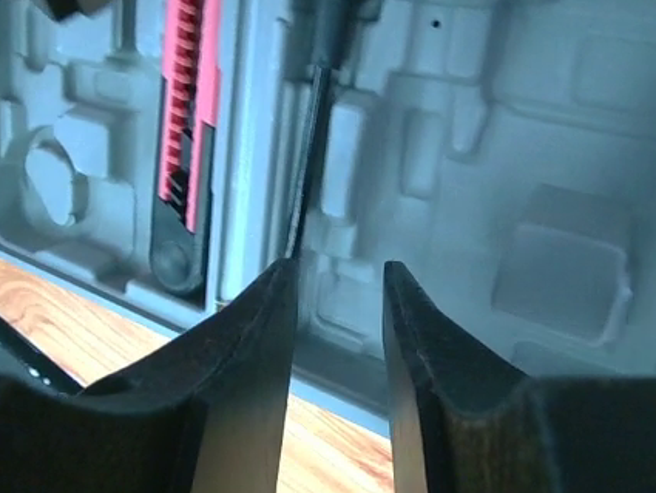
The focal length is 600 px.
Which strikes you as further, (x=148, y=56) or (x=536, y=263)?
(x=148, y=56)

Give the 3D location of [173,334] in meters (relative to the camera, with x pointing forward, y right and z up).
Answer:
(0.204, -0.050, -0.029)

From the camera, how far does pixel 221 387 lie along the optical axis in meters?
0.08

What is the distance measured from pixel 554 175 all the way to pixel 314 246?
68 millimetres

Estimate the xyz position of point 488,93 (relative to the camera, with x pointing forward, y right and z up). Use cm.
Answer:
(14.0, 3.8, 3.7)

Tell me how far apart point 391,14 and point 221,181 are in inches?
2.64

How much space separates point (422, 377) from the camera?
0.08 meters

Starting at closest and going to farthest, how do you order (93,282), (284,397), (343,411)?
(284,397)
(343,411)
(93,282)

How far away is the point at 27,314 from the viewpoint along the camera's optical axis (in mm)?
281

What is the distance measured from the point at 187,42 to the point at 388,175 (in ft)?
0.23

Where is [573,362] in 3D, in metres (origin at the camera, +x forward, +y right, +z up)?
(0.143, 0.059, -0.028)

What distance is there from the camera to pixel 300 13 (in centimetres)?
14.8

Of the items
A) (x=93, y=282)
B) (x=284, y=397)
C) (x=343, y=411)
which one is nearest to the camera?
(x=284, y=397)

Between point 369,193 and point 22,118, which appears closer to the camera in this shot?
point 369,193

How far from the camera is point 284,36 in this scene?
0.490 ft

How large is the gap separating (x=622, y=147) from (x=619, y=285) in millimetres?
31

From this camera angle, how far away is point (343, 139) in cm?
15.5

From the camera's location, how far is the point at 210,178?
18.0 centimetres

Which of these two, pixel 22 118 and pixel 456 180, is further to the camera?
pixel 22 118

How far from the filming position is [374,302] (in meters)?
0.17

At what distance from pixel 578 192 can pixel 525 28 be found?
4.0 centimetres

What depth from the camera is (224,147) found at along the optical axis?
0.17 meters

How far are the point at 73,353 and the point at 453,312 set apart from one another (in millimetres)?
183
